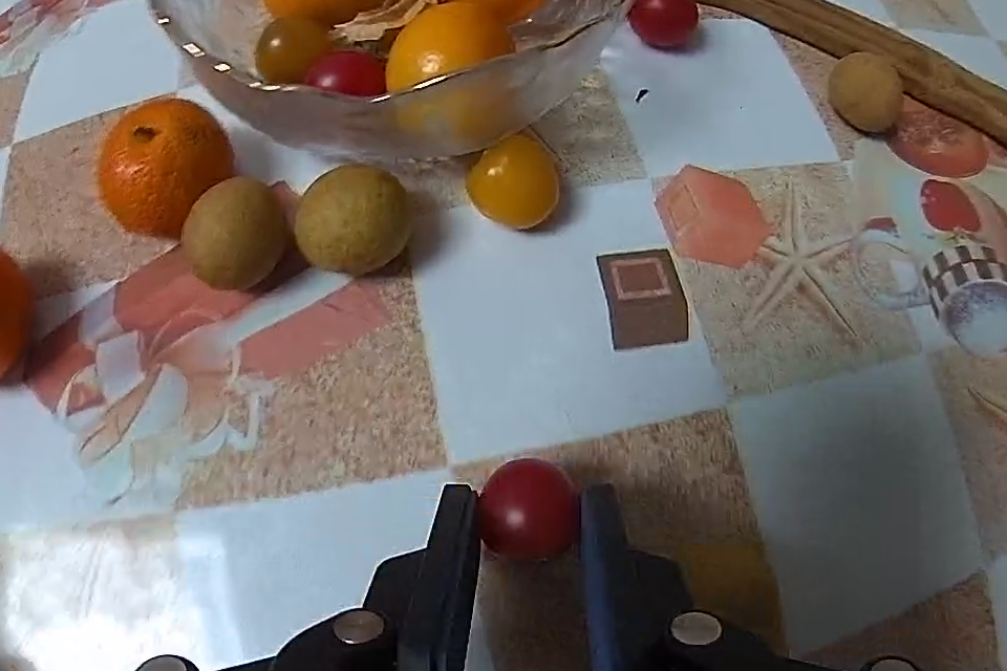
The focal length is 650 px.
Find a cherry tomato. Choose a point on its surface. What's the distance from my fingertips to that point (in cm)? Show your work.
Where the fingertips would meet: at (528, 506), depth ≈ 13.1 cm
Cherry tomato: at (527, 509), depth ≈ 11.4 cm
Forward = object depth - fingertip depth = 11.4 - 13.1 = -1.7 cm
Right of the fingertips ≈ 0.0 cm
Down from the fingertips ≈ -0.4 cm
Straight-line distance = sqrt(forward^2 + right^2 + down^2) = sqrt((-1.7)^2 + 0.0^2 + (-0.4)^2) = 1.7 cm
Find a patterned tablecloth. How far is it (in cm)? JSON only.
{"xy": [556, 356], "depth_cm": 14.9}
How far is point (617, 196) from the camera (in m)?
0.165
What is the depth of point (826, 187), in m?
0.173
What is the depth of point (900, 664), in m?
0.065
